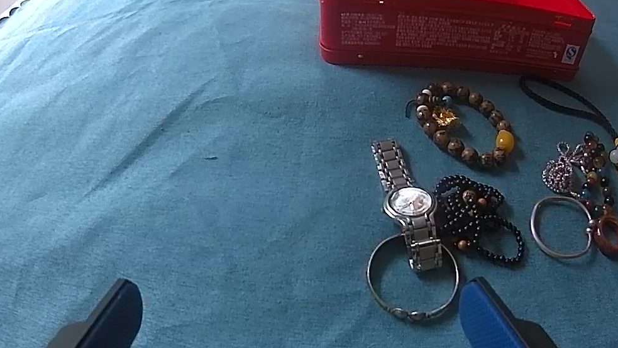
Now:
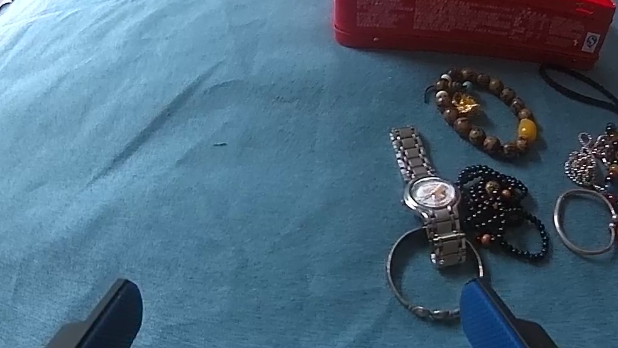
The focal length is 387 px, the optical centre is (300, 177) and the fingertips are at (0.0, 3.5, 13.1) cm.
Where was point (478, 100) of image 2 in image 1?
[457, 113]
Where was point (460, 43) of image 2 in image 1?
[442, 58]
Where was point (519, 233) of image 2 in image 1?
[495, 239]
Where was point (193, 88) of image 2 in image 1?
[186, 104]
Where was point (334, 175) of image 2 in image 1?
[319, 186]
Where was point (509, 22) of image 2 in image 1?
[489, 36]
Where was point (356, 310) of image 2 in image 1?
[338, 312]
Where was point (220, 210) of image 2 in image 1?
[211, 219]
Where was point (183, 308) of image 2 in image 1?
[176, 311]
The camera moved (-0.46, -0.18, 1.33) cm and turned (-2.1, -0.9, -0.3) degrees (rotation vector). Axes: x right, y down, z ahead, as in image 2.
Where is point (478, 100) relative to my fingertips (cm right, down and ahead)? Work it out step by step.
Same point in image 1: (457, 113)
Lens distortion: too large to triangulate
Depth ≈ 25.1 cm
Right of the camera ≈ 12.6 cm
Down from the camera ≈ -5.5 cm
From the fingertips = (right, down, depth) - fingertips = (12.6, -5.5, 25.1) - (0.0, 3.5, 13.1) = (12.6, -9.0, 12.0) cm
Would the fingertips close on that exact spot? no
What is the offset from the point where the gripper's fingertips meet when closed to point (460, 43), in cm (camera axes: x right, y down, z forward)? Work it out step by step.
Same point in image 1: (442, 58)
Lens distortion: too large to triangulate
Depth ≈ 27.8 cm
Right of the camera ≈ 12.8 cm
Down from the camera ≈ -10.7 cm
From the fingertips = (right, down, depth) - fingertips = (12.8, -10.7, 27.8) - (0.0, 3.5, 13.1) = (12.8, -14.2, 14.7) cm
Would the fingertips close on that exact spot? no
